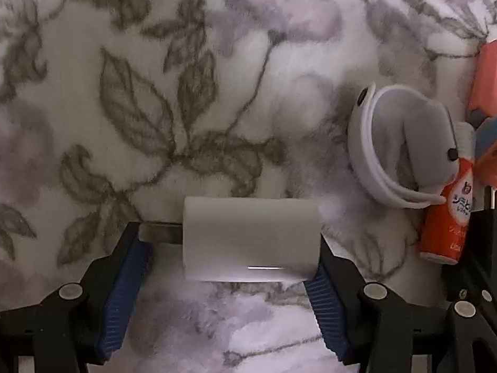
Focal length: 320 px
Q: How long is the white cylinder at column 233, row 240 please? Roughly is fine. Say it as you would aloud.
A: Forty-two millimetres.
Q: To pick up the white cylinder at column 233, row 240, how wide is it across? Roughly is fine. Say it as you would aloud.
A: Twenty-seven millimetres.
Q: What's the depth to the floral bedspread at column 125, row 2? Roughly is fine. Say it as you would aloud.
A: One hundred forty-eight millimetres.
Q: How far is the white cylinder at column 233, row 240 from me, looking through this camera? Roughly is fine. Say it as you would aloud.
A: Ninety-seven millimetres.
Q: Distance between the white cylinder at column 233, row 240 and the floral bedspread at column 125, row 2 please
Roughly is fine. Say it as you would aloud.
A: One hundred twenty-six millimetres.
